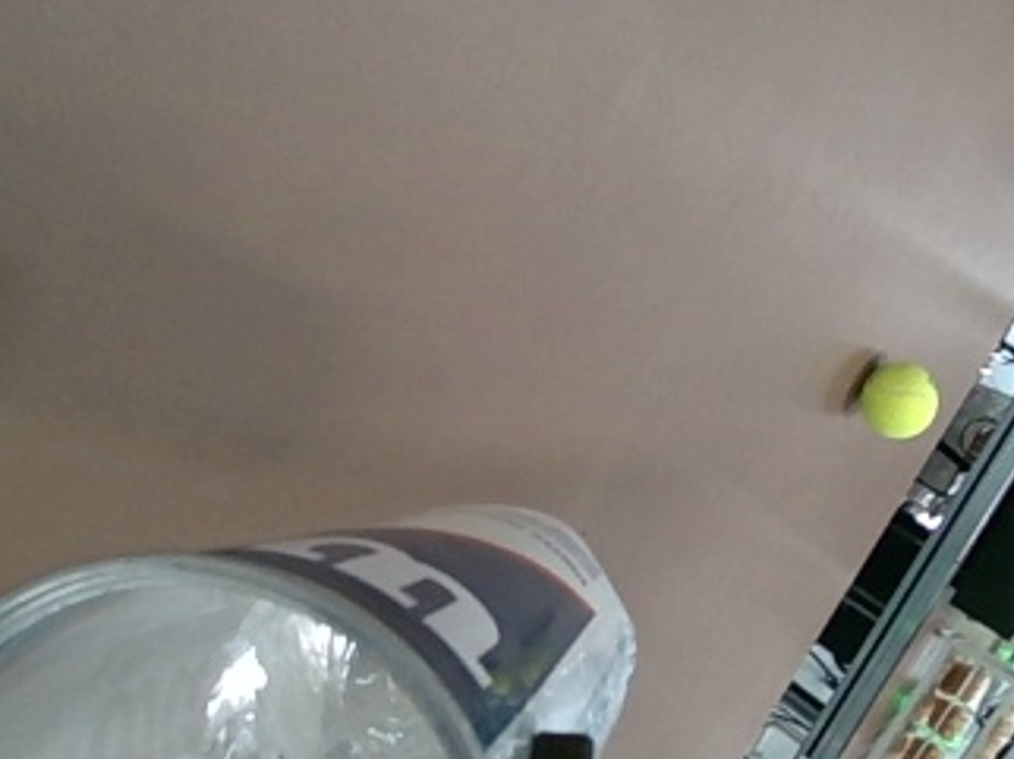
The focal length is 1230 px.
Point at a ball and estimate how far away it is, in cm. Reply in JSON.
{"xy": [895, 404], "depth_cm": 106.6}
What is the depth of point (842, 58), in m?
0.727
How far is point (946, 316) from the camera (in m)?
1.191
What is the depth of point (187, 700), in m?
0.203
